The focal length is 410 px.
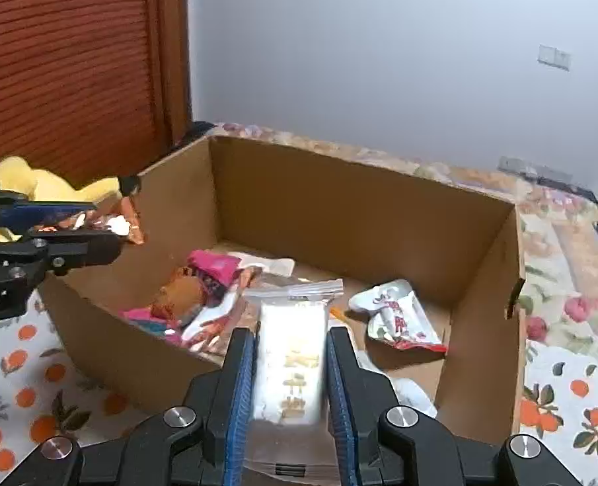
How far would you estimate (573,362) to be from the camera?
1.035 ft

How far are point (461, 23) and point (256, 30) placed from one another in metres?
1.061

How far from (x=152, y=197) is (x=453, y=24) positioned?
1.823 meters

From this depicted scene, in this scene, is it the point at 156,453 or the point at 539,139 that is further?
the point at 539,139

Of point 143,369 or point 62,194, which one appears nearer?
point 143,369

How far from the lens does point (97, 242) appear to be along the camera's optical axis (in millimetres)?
189

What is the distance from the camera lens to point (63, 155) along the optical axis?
3.004ft

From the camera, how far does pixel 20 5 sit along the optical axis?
2.100 feet

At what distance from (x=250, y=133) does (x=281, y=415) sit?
132.4cm

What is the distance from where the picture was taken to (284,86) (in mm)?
2090

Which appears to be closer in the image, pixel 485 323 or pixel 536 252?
pixel 485 323

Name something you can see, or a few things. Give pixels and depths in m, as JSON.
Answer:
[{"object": "white snack bar", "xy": [292, 365], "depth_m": 0.111}]

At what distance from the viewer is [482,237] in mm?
331

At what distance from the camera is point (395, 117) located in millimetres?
1982

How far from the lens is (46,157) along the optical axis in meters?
0.867

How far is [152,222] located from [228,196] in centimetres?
10.2

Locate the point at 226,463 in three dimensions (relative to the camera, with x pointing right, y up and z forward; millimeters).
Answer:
(-14, -44, 71)

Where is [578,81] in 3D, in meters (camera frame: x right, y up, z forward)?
(1.358, 0.770, 1.512)
